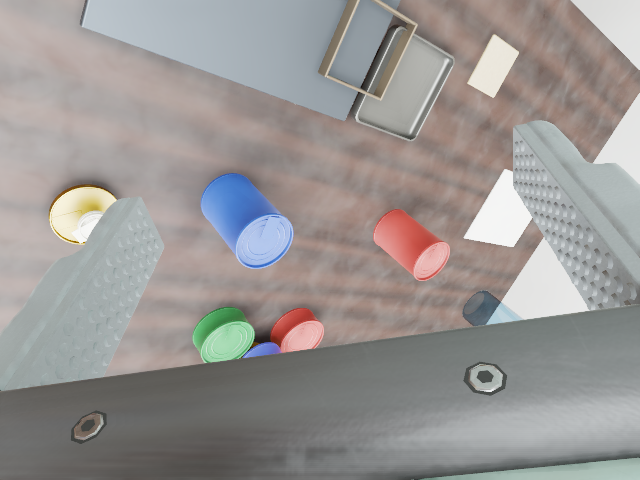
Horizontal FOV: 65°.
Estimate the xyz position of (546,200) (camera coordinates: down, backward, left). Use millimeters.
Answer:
(-10, -121, -55)

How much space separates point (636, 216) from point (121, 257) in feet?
0.399

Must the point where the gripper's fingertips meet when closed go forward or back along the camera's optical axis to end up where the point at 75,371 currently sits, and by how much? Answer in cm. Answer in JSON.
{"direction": "back", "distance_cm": 4.1}

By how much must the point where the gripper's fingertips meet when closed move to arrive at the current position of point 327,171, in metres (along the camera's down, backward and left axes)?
(-0.067, -0.444, -0.008)

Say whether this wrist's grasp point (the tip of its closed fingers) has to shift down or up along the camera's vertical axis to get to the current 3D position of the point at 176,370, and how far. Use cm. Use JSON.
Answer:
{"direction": "down", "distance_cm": 3.3}

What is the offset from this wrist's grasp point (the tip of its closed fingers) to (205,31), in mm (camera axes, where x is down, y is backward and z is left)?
(-163, -273, 99)

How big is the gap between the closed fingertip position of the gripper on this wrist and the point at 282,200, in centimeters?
43.4

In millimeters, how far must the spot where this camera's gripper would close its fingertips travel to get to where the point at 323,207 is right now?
473

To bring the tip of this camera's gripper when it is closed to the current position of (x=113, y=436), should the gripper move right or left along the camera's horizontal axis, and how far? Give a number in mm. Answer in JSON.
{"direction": "left", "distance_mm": 27}

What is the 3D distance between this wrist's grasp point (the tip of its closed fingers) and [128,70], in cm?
33.4

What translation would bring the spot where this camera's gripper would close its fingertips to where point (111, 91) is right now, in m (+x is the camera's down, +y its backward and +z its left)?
(-0.109, -0.266, 0.176)

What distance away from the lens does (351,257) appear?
707mm

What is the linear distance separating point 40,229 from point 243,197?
183 millimetres

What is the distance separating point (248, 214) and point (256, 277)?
176mm

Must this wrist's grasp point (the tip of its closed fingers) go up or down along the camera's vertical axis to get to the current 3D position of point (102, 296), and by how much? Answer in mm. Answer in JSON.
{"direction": "down", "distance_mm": 29}

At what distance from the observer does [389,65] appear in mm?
545

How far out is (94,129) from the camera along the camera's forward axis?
1.400 feet

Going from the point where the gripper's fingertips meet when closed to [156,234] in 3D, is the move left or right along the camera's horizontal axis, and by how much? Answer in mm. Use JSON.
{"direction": "left", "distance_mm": 54}

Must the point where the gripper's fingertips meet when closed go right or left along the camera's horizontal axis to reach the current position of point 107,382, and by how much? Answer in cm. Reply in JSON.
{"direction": "left", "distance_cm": 3.1}

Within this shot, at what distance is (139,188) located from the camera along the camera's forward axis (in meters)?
0.478
